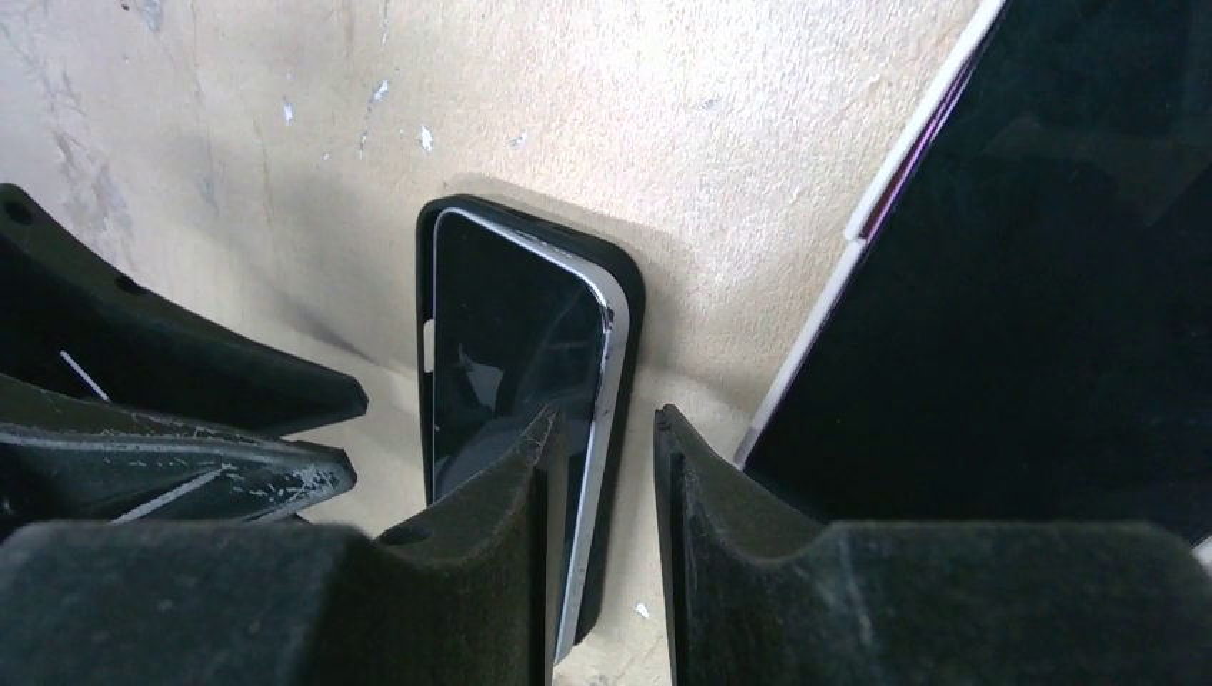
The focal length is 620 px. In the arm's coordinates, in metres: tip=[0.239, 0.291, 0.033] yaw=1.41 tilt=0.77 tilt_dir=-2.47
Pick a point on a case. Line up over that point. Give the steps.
Case: pixel (629, 315)
Spot straight below the gripper: (660, 383)
Gap right in the picture ≈ -0.005 m
Gap up in the picture ≈ 0.020 m
Picture right, in the arm's axes = (cos(yaw), sin(yaw)) = (cos(1.41), sin(1.41)) = (0.160, 0.987)
Picture up, in the arm's axes = (-sin(yaw), cos(yaw)) = (-0.987, 0.160)
Move = gap right · picture right + gap up · picture up = -0.005 · (0.160, 0.987) + 0.020 · (-0.987, 0.160) = (-0.021, -0.002) m
Target = tip + move = (0.239, 0.291) + (-0.021, -0.002) = (0.218, 0.289) m
Distance to move = √((-0.021)² + (-0.002)²) = 0.021 m
Lined up before the move (within 0.02 m)? 0.021 ≥ 0.02, so no
